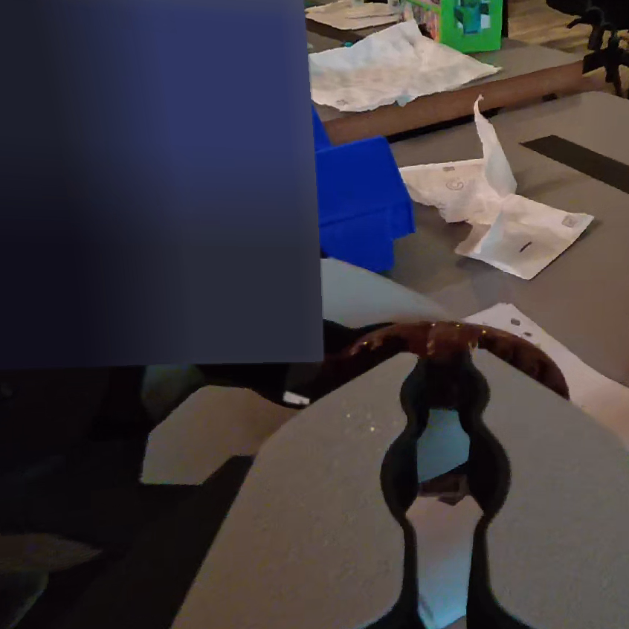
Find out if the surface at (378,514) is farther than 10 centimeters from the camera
No
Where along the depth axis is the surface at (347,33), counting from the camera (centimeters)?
Around 112.2 centimeters
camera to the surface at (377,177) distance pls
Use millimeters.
Around 437 millimeters
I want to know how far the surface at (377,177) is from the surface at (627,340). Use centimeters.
Around 20.5 centimeters
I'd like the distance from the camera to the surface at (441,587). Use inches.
Around 9.7 inches
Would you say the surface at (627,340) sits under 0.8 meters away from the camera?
Yes
